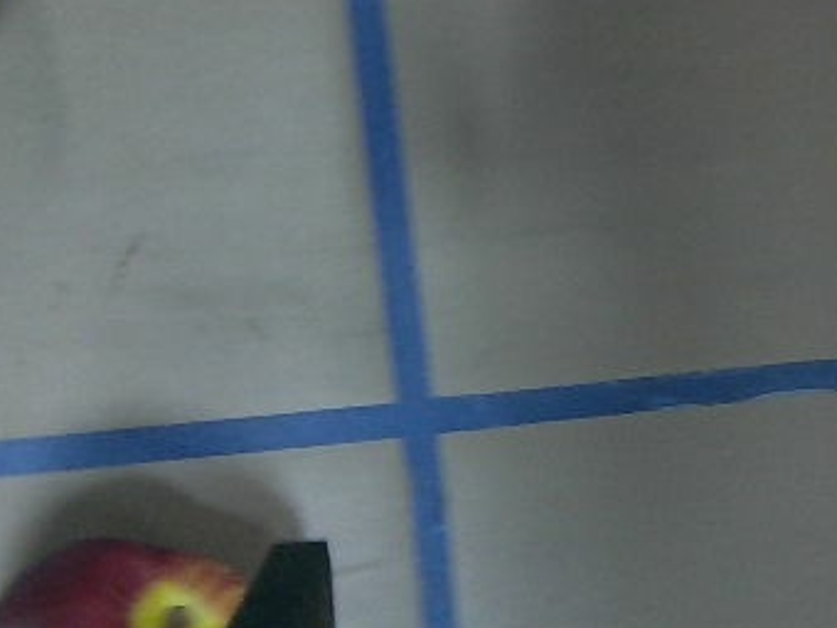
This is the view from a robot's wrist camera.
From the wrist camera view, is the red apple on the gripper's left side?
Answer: Yes.
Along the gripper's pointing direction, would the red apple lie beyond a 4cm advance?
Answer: Yes.
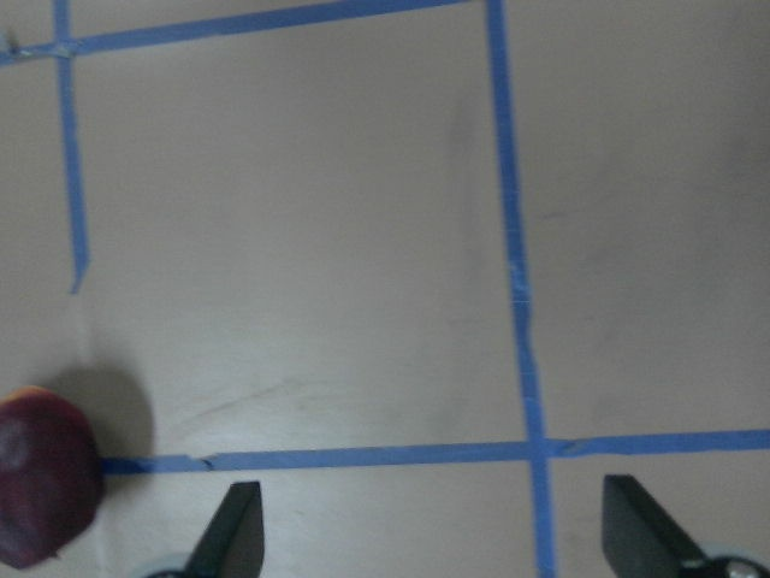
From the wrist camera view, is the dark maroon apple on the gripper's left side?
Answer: Yes.
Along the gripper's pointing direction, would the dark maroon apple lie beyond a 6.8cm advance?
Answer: Yes.
